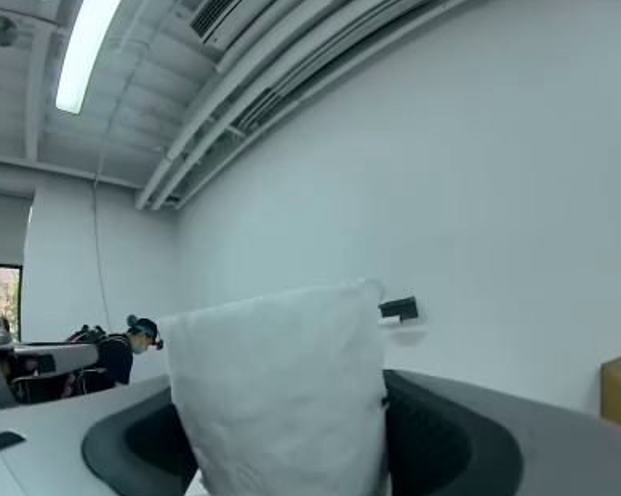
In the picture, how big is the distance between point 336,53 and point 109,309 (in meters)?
2.936

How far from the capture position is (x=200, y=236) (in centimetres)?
232.9

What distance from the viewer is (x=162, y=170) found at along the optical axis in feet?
6.385

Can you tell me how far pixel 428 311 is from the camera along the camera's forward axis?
41.57 inches

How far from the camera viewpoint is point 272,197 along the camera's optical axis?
1742 millimetres

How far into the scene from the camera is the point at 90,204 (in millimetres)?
1971

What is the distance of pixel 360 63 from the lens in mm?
1389

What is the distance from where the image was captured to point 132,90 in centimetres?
146.0

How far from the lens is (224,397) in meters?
0.068

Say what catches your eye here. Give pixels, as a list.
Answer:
- toilet paper roll (279, 447)

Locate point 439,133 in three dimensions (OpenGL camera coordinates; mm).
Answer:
(656, 573, -1088)

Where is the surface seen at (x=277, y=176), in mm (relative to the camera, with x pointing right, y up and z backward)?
(-239, 530, -1733)

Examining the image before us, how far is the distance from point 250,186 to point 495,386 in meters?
2.029

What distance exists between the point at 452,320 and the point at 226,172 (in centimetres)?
214.3

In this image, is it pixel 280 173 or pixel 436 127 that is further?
pixel 280 173

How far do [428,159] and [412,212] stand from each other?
282 millimetres

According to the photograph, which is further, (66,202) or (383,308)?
(66,202)

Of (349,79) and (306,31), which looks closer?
(306,31)
